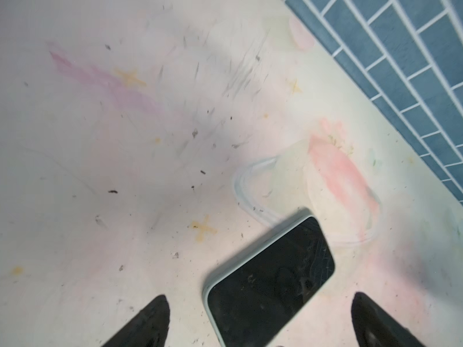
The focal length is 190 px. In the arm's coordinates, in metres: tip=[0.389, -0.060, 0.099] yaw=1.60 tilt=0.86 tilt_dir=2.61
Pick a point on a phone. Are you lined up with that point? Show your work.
Phone: at (271, 282)
Where the gripper would land, going straight down: (201, 274)
Offset right in the picture ≈ 0.065 m
Offset up in the picture ≈ -0.011 m
Picture right, in the arm's axes = (cos(yaw), sin(yaw)) = (cos(1.60), sin(1.60)) = (-0.029, 1.000)
Picture up, in the arm's axes = (-sin(yaw), cos(yaw)) = (-1.000, -0.029)
Move = offset right · picture right + offset up · picture up = 0.065 · (-0.029, 1.000) + (-0.011) · (-1.000, -0.029) = (0.009, 0.065) m
Goal = tip + move = (0.389, -0.060) + (0.009, 0.065) = (0.398, 0.005) m
Length of the move = √(0.009² + 0.065²) = 0.066 m
Lined up (within 0.02 m)? 0.066 ≥ 0.02, so no
